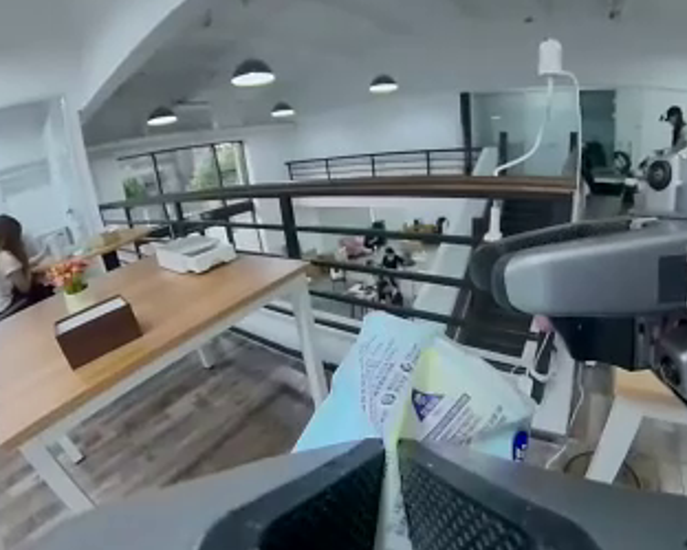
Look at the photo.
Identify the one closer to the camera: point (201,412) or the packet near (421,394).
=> The packet near (421,394)
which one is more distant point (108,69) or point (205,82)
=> Point (205,82)
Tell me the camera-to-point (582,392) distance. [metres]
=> Approx. 1.2 m
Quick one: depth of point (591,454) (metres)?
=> Approx. 0.9 m
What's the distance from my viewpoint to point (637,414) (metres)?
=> Approx. 0.4 m
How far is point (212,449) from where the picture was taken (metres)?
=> Approx. 1.3 m
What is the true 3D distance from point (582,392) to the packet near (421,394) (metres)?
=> Approx. 1.5 m
